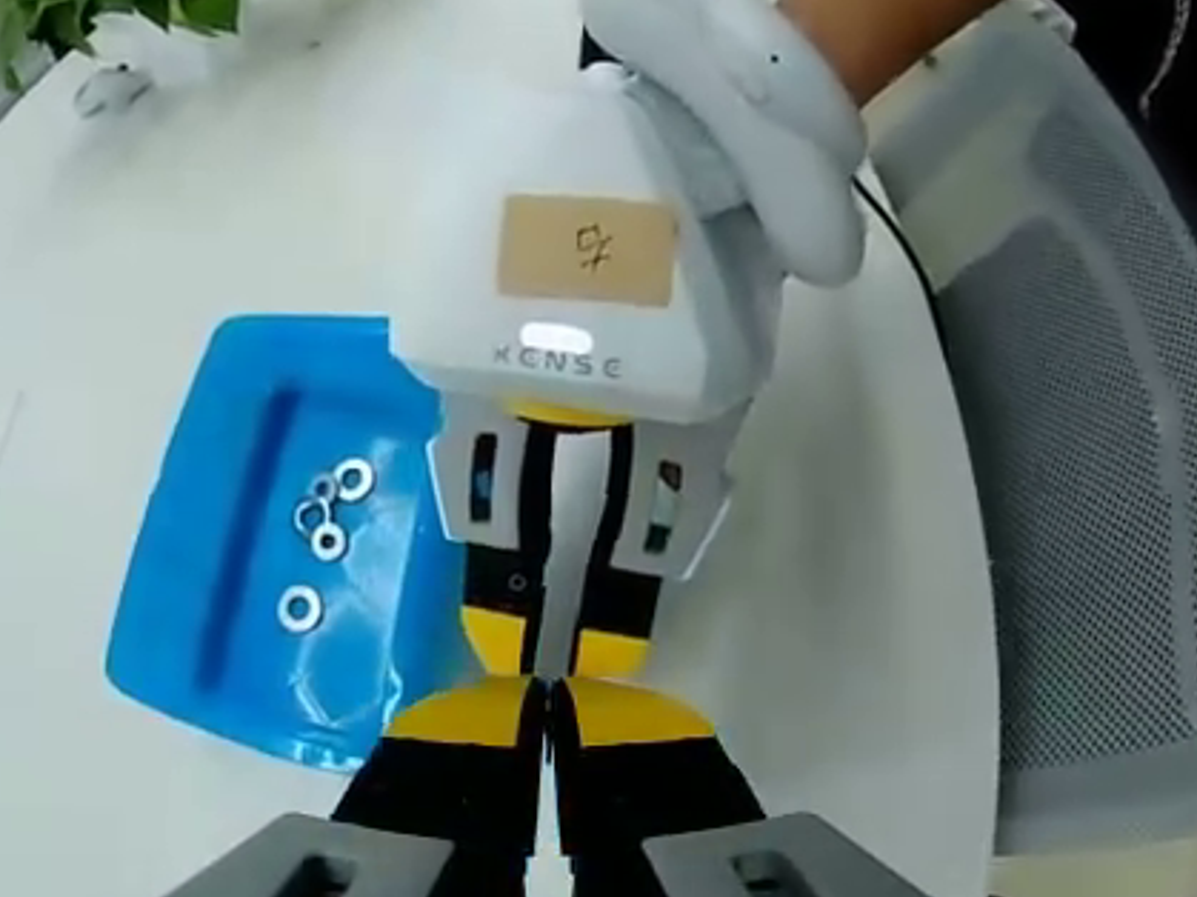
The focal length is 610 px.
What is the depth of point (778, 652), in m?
0.210
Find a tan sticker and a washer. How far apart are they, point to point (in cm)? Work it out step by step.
Tan sticker: at (567, 247), depth ≈ 8.4 cm
Washer: at (298, 609), depth ≈ 22.6 cm
Offset in the image plane ≈ 15.0 cm
Depth offset = 22.6 - 8.4 = 14.2 cm
Total distance = √(offset in the image plane² + depth offset²) = √(15.0² + 14.2²) = 20.7 cm
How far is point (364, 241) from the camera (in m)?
0.336
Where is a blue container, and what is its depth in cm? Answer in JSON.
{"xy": [292, 395], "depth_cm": 27.7}
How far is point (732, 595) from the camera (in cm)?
22.3
